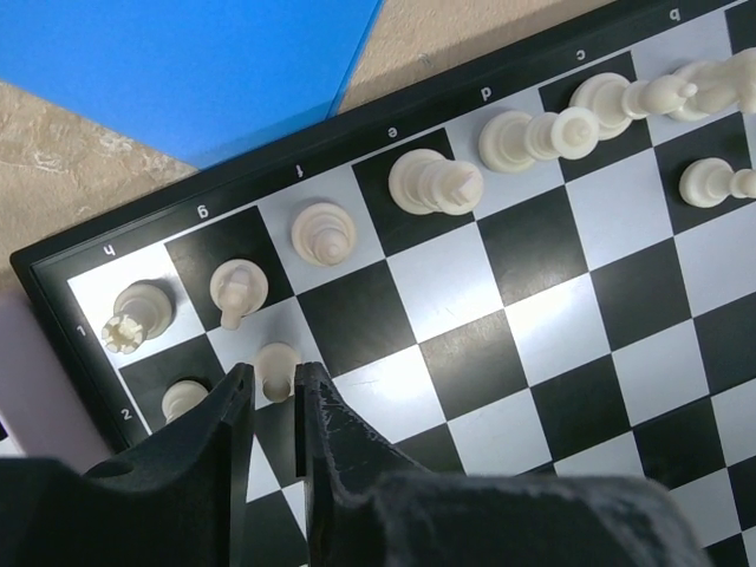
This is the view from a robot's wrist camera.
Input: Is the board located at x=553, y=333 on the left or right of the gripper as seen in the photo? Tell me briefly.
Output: From what I can see, right.
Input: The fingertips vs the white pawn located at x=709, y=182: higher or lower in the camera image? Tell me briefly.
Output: In the camera image, the fingertips appear lower than the white pawn located at x=709, y=182.
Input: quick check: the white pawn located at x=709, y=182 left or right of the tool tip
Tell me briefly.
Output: For the white pawn located at x=709, y=182, it's right.
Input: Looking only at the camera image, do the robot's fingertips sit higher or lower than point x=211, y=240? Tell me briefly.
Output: The robot's fingertips are lower in the camera image.
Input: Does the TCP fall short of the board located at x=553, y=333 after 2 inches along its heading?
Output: no
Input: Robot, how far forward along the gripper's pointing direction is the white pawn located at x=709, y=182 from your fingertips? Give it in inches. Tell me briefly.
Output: Approximately 2.0 inches.
